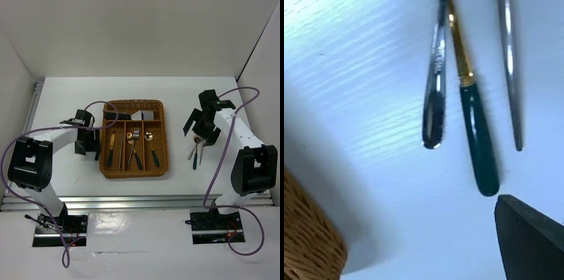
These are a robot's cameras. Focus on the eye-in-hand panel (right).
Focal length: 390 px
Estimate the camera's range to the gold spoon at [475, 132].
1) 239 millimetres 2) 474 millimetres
1) 239 millimetres
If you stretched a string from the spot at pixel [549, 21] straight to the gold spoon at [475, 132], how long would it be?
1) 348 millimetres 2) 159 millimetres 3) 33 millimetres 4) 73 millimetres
4) 73 millimetres
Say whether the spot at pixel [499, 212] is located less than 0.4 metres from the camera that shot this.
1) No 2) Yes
2) Yes
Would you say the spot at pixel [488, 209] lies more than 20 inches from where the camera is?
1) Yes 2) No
2) No
